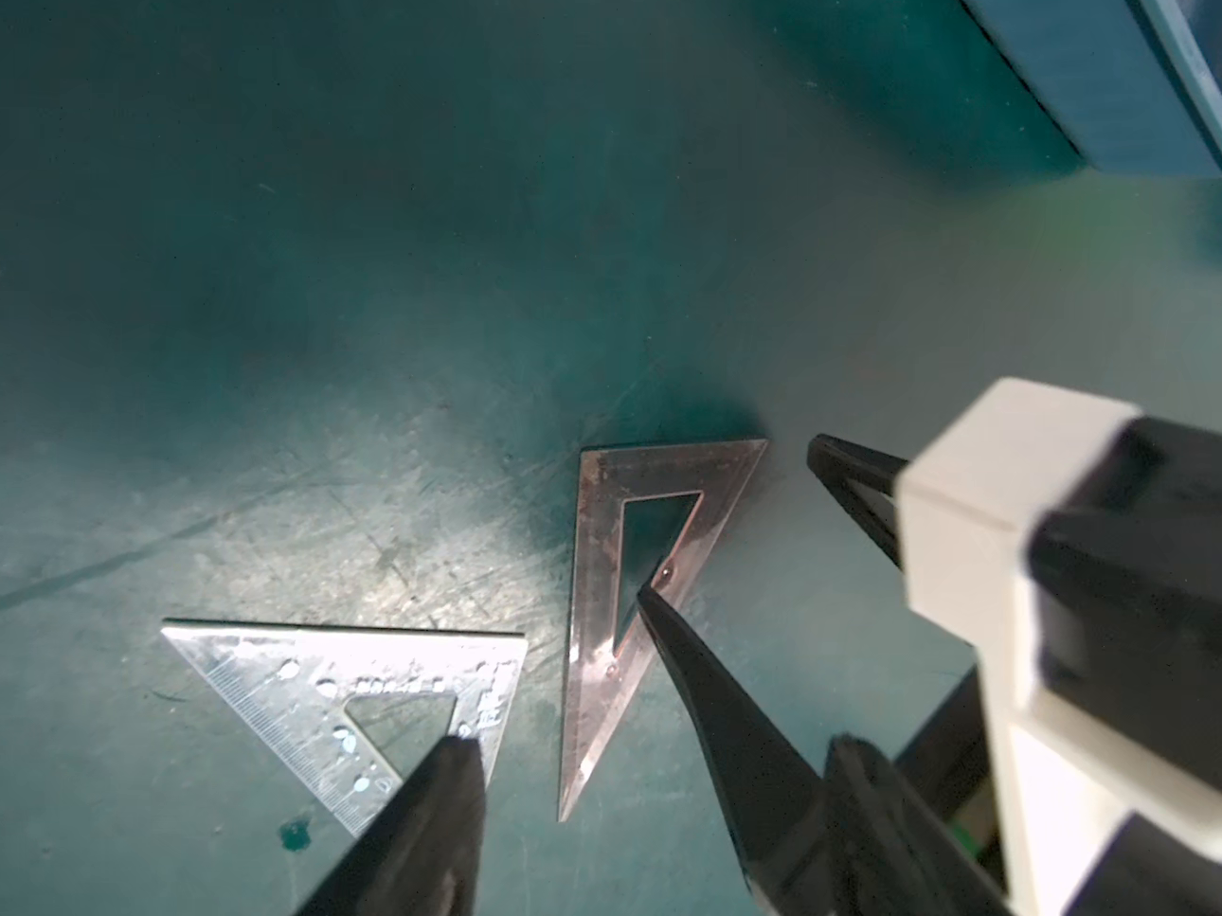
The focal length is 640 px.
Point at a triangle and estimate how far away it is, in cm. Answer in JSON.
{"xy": [283, 673], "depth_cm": 15.4}
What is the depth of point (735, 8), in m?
0.179
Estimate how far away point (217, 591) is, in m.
0.143
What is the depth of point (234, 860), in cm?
15.9
